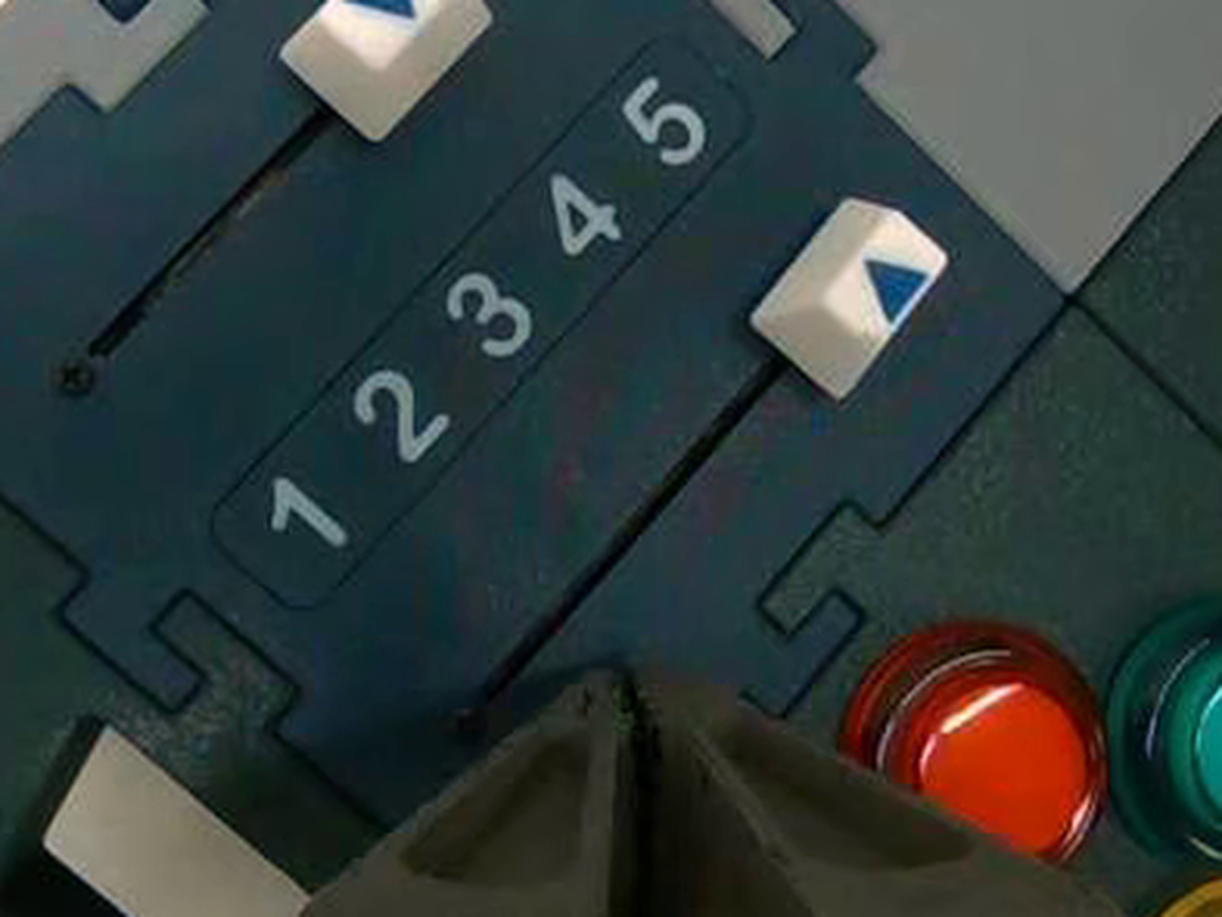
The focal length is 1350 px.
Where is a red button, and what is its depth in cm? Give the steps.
Pixel: (971, 710)
Edges: (881, 662), (1101, 784)
Size in the image = sqrt((1101 - 881)^2 + (784 - 662)^2) = 252 px
Real size ≈ 2.8 cm
Depth = focal length * real size / size in the image = 1350 * 2.8 / 252 = 15.0 cm
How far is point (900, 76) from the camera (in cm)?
15.9
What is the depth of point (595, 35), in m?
0.153
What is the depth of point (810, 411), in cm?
15.5
